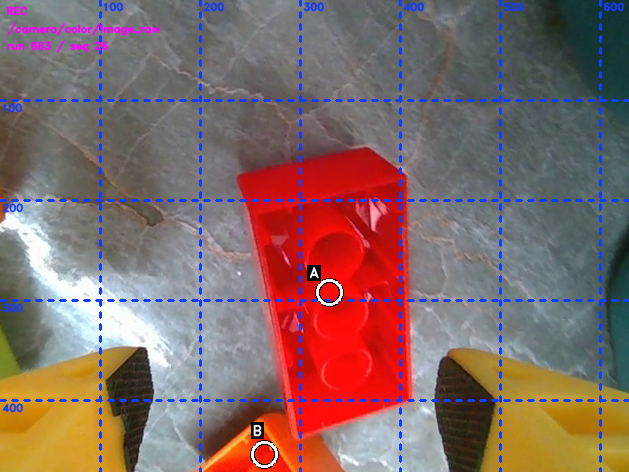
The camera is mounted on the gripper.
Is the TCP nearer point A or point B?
Point A.

